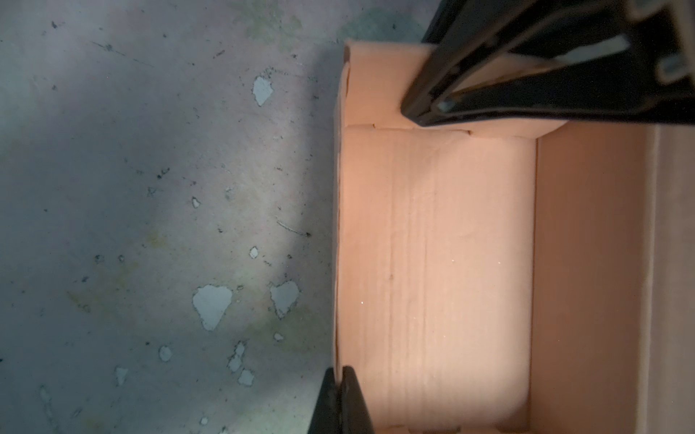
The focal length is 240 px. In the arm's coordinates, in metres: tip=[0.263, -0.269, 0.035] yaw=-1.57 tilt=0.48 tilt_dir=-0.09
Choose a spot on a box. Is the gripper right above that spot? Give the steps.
Box: pixel (515, 314)
Where the gripper would land: (333, 346)
Error right in the picture ~ 0.093 m
Error up in the picture ~ 0.014 m
Picture right, in the arm's axes = (cos(yaw), sin(yaw)) = (cos(-1.57), sin(-1.57)) = (0.001, -1.000)
Picture up, in the arm's axes = (-sin(yaw), cos(yaw)) = (1.000, 0.001)
Move = error right * picture right + error up * picture up = 0.093 * (0.001, -1.000) + 0.014 * (1.000, 0.001) = (0.014, -0.093) m
Target = tip + move = (0.263, -0.269) + (0.014, -0.093) = (0.277, -0.362) m
Length of the move = sqrt(0.014**2 + (-0.093)**2) = 0.094 m
Lined up (within 0.02 m)? 0.094 >= 0.02, so no
